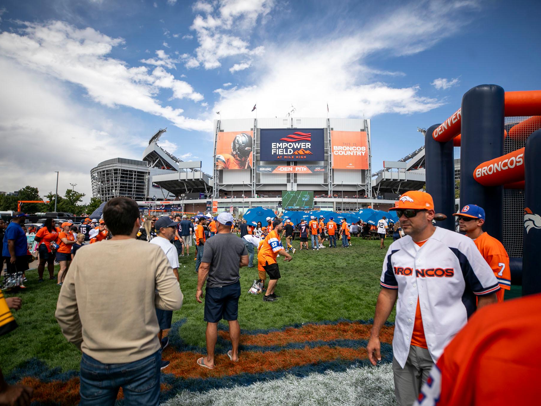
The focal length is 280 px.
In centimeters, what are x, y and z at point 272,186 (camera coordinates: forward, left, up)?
(5633, -36, 323)

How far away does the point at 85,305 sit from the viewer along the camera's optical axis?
1.94 meters

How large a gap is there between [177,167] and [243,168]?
92.4 ft

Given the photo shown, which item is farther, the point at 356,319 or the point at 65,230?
the point at 65,230

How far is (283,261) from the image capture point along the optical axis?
1229 cm

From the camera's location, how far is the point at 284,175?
55751 mm

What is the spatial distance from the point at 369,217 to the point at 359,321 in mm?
18104

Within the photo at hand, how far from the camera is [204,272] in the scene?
392cm

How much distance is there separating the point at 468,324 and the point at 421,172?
65187 millimetres

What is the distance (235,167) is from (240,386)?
173 feet

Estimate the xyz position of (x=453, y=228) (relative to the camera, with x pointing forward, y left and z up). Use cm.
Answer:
(874, -582, -82)

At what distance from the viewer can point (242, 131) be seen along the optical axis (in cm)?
5557

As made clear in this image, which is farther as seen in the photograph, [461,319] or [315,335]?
[315,335]

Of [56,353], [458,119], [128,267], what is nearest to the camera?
[128,267]

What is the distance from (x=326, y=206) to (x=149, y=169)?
1841 inches

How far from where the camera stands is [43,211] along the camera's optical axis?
5058 centimetres

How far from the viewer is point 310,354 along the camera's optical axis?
4296 mm

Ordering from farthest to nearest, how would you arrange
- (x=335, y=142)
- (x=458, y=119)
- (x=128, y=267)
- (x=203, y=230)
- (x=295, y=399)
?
1. (x=335, y=142)
2. (x=203, y=230)
3. (x=458, y=119)
4. (x=295, y=399)
5. (x=128, y=267)

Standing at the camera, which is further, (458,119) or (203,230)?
(203,230)

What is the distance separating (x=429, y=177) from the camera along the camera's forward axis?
881 cm

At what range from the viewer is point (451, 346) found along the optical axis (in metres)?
0.74

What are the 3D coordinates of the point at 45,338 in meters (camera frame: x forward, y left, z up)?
(4.97, 3.88, -2.34)

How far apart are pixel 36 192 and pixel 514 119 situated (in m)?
68.2
